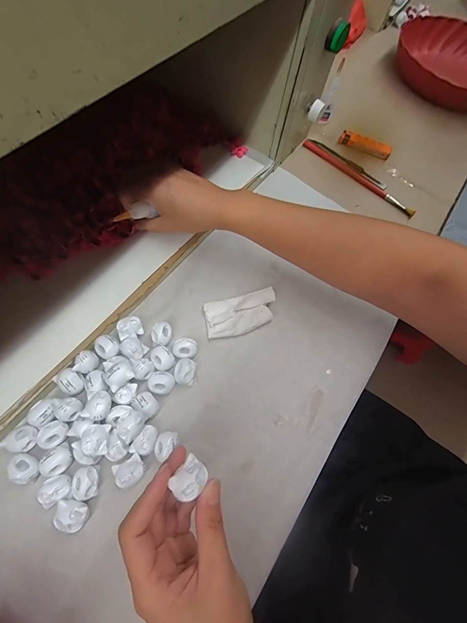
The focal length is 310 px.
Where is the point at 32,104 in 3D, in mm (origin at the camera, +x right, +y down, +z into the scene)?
(-88, -90, 133)

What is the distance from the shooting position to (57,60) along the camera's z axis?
13.1 cm

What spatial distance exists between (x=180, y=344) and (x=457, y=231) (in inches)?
30.43

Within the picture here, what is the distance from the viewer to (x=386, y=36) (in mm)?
649

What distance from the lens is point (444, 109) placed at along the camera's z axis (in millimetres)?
556

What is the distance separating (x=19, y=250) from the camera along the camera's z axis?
0.320m

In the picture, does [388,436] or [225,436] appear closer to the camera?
[225,436]

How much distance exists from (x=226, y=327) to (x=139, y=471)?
0.159m

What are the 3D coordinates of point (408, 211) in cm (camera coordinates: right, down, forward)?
(25.2, -14.3, 43.8)

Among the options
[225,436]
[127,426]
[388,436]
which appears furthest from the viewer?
[388,436]

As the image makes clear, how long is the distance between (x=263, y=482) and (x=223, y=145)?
41.9 cm

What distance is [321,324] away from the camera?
1.175 ft

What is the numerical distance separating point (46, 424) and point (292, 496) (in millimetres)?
230

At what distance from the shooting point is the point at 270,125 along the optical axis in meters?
0.393

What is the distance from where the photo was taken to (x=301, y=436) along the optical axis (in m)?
0.303

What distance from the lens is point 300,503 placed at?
0.276 m

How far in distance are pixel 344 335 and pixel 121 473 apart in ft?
0.874

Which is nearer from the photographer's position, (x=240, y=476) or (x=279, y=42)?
(x=240, y=476)

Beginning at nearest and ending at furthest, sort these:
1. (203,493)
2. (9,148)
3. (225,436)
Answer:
(9,148), (203,493), (225,436)

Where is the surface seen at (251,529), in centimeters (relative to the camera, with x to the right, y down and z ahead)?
(1.5, 18.8, 26.3)

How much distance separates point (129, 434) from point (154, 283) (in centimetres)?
15.8

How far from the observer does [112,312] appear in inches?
12.51

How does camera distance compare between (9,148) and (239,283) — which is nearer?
(9,148)
